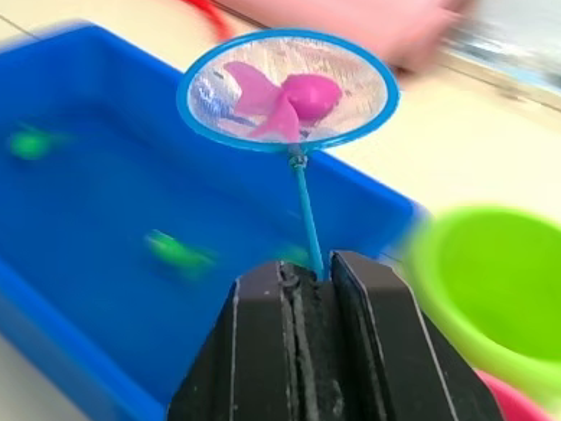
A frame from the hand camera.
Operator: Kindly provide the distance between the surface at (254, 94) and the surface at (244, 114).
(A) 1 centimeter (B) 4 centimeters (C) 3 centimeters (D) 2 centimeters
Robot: A
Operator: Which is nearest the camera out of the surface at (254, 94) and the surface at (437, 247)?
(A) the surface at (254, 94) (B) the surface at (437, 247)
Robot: A
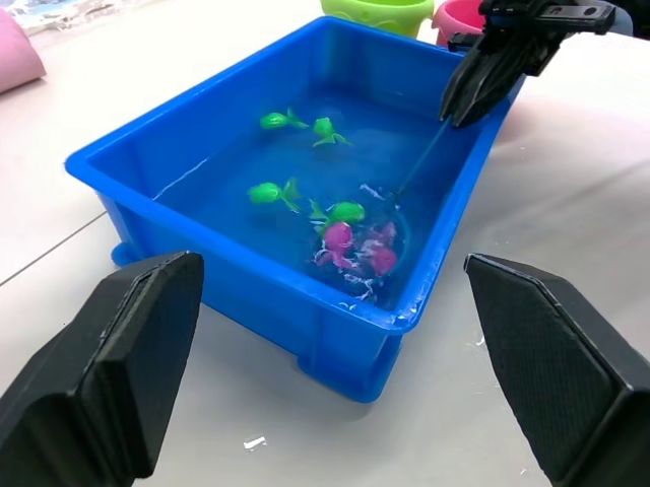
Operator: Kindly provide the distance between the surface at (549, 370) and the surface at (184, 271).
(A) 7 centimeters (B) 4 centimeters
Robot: A
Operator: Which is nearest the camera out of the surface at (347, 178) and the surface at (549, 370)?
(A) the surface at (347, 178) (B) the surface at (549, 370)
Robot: B
